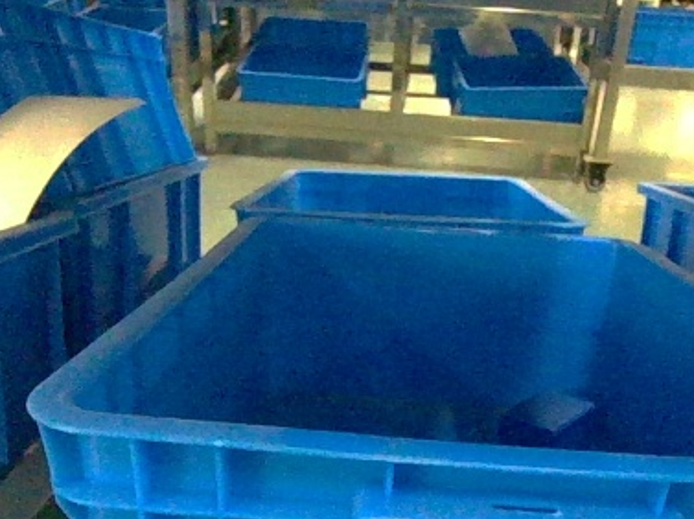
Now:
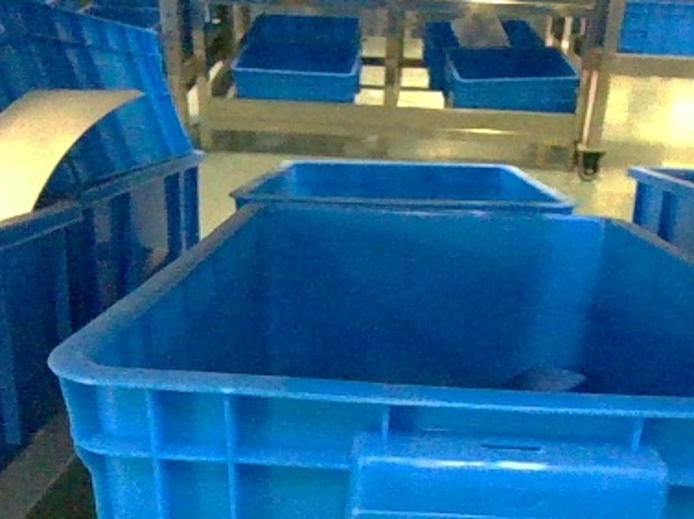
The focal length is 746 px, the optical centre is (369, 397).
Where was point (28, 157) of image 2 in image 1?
[24, 166]
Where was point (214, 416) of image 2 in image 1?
[204, 468]
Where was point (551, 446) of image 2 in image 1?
[568, 509]
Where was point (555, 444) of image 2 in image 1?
[572, 507]
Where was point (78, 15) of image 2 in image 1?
[79, 19]
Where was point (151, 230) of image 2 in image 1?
[151, 238]
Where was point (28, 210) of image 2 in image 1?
[21, 222]
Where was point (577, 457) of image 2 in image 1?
out of view
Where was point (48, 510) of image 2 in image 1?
out of view
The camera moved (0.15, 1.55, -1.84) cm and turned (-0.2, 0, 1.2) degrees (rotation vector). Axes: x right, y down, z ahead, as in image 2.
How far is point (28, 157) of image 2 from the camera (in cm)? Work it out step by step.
Same point in image 1: (24, 166)
Lens distortion: small
With the camera's turn undone = (24, 166) rotated by (0.2, 0, -1.2) degrees = (19, 170)
Parallax in y = 170 − 157 = 13 px
Pixels from centre = 170 − 397 = -227 px
Depth = (focal length × move down − pixels from centre × move ahead) ÷ parallax = (746 × 1.55 − (-227) × (-1.84)) ÷ 13 = (1156.3 − 417.68) ÷ 13 = 738.62 ÷ 13 = 56.8 cm
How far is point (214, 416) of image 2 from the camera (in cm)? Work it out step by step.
Same point in image 1: (204, 468)
Lens distortion: small
With the camera's turn undone = (204, 468) rotated by (0.2, 0, -1.2) degrees = (206, 469)
Parallax in y = 469 − 416 = 53 px
Pixels from centre = 469 − 397 = 72 px
Depth = (focal length × move down − pixels from centre × move ahead) ÷ parallax = (746 × 1.55 − 72 × (-1.84)) ÷ 53 = (1156.3 − (-132.48)) ÷ 53 = 1288.78 ÷ 53 = 24.3 cm
